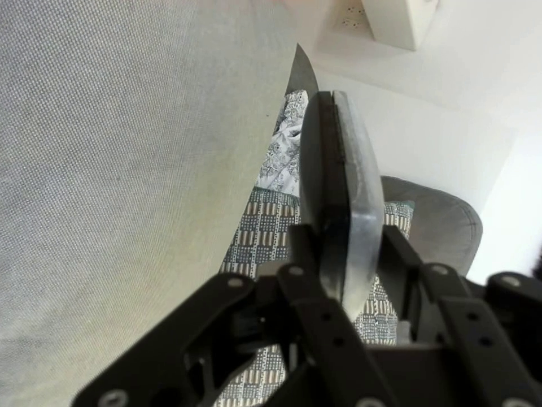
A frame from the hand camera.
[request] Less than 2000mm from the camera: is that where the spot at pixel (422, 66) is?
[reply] Yes.
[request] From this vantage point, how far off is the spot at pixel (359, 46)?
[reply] About 1115mm from the camera.
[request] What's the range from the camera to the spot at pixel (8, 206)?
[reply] It's 209mm away.
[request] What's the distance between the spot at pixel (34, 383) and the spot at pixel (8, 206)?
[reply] Approximately 143mm.
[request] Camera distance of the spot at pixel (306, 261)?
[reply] 133mm or so.
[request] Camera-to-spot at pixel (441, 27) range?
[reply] 1017mm or so.
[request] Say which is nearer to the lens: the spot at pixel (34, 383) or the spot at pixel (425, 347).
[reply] Pretty sure it's the spot at pixel (425, 347).
